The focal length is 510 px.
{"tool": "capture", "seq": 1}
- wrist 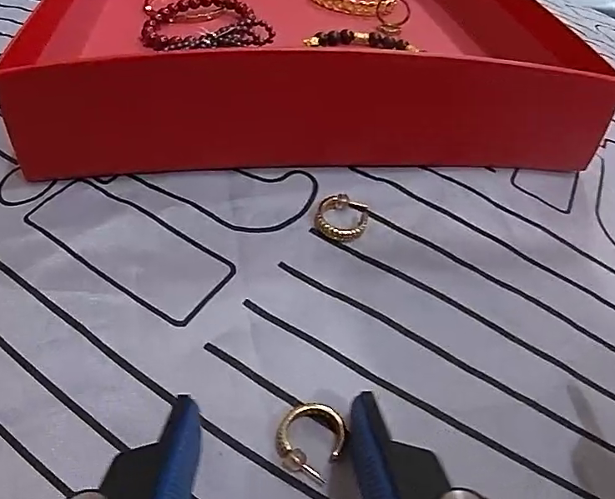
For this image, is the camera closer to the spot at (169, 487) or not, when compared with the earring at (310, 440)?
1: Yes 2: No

1

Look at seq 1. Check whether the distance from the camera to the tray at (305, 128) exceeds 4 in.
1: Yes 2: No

1

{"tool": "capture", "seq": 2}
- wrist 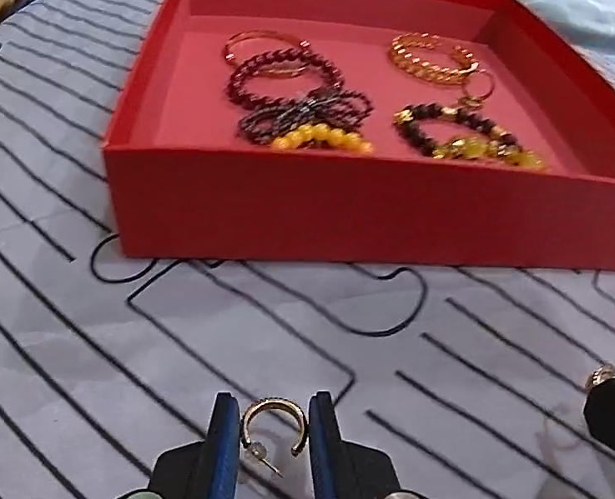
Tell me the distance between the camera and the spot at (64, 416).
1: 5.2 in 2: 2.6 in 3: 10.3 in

1

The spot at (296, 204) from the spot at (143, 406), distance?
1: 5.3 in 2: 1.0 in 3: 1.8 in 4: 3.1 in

4

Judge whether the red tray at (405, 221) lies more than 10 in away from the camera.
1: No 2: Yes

1

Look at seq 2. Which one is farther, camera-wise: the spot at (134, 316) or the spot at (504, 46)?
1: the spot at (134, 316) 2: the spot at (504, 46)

2

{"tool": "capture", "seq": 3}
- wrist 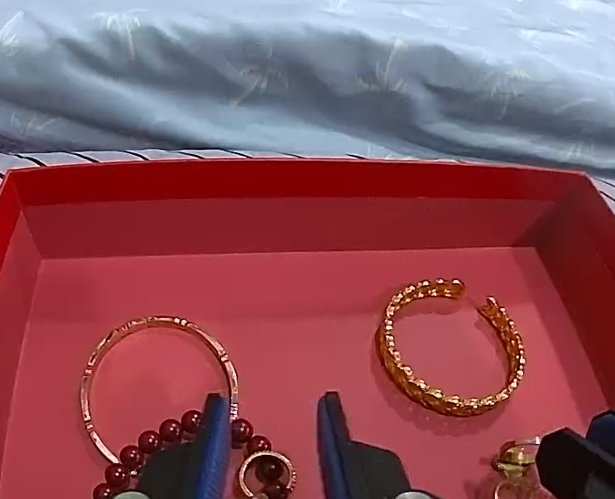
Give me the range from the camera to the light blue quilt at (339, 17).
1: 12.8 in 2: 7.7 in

1

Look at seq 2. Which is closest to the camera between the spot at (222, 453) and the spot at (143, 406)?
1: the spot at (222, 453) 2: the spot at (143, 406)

1

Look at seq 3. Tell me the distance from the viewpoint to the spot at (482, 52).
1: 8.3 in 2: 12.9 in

2

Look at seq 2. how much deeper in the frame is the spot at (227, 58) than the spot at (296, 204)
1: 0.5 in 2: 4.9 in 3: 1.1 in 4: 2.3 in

2

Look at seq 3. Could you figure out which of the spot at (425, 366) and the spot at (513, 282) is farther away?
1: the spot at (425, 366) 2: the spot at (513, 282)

2

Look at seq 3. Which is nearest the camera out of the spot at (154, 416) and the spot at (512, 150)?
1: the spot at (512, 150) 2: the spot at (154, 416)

2

